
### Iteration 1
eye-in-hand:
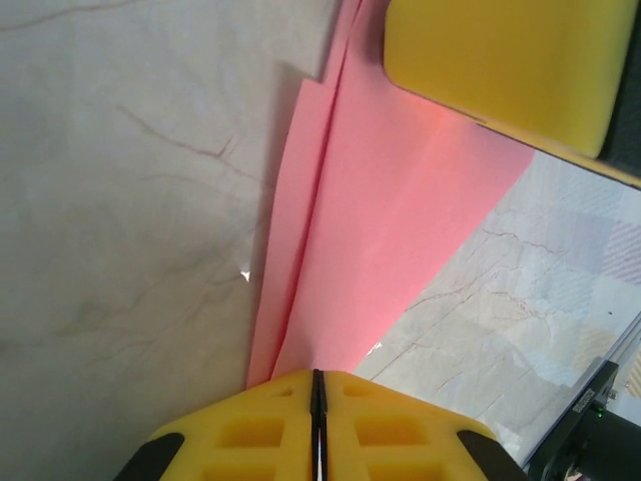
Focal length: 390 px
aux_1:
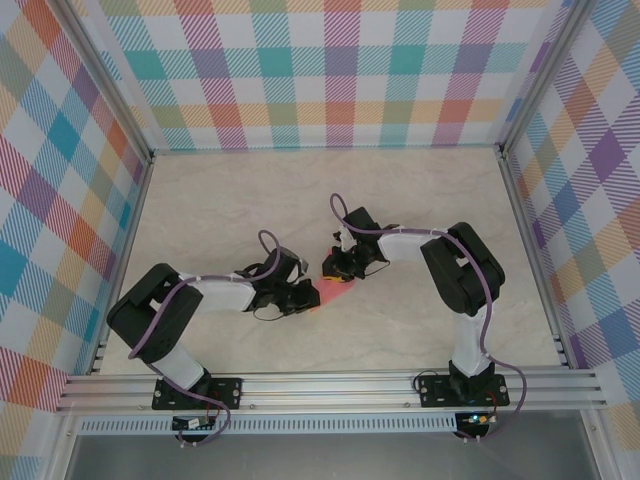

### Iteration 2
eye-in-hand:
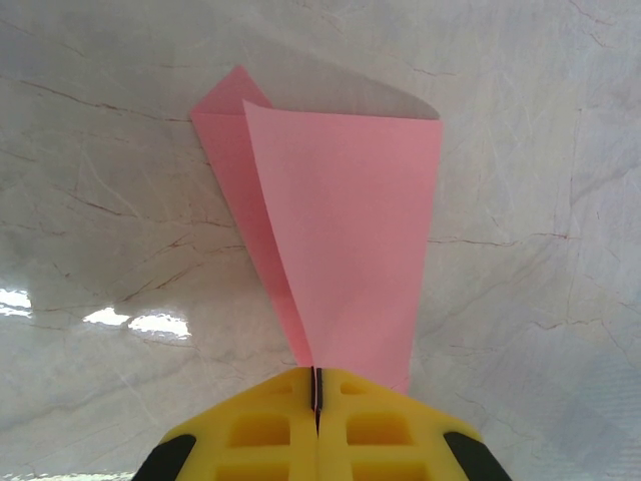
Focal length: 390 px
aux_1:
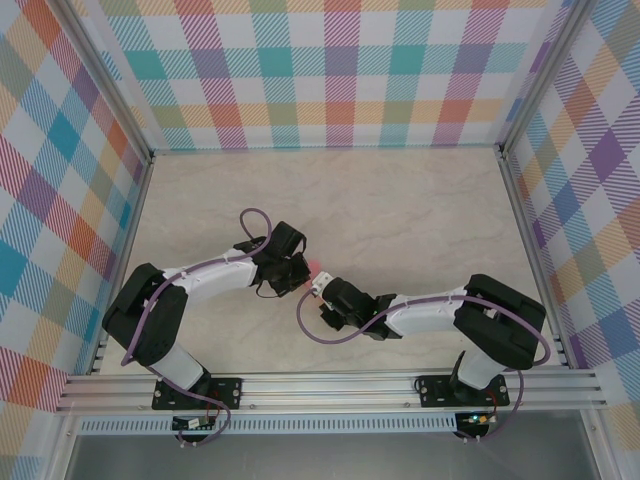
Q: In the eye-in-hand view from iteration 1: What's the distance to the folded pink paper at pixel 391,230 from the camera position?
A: 3.9 inches
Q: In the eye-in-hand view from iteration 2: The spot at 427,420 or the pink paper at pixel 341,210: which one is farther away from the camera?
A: The pink paper at pixel 341,210
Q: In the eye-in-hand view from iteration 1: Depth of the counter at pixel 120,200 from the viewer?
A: 2.2 inches
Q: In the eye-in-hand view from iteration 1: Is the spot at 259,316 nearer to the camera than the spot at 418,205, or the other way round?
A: The spot at 259,316
